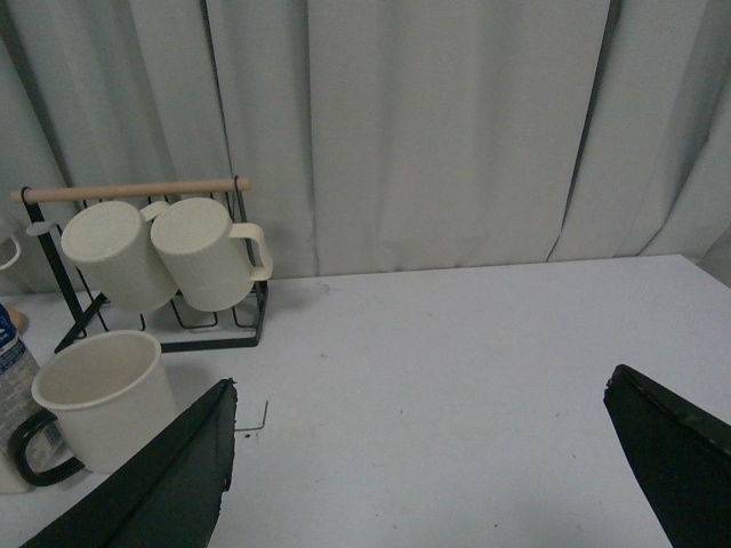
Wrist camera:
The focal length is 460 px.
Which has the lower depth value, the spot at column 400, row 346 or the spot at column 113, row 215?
The spot at column 113, row 215.
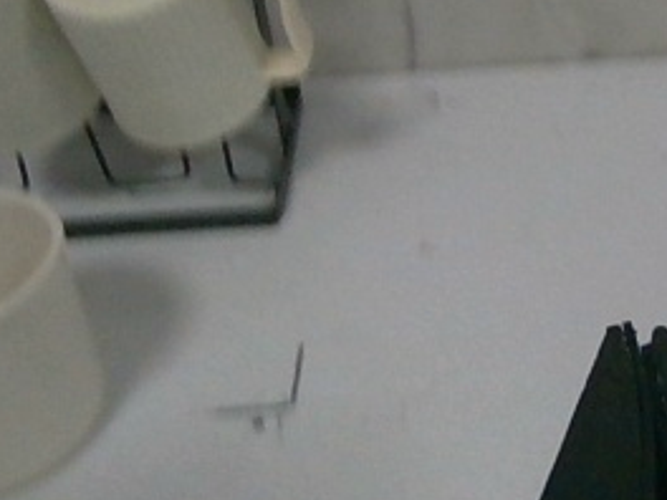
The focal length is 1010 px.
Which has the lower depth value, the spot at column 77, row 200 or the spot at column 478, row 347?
The spot at column 478, row 347.
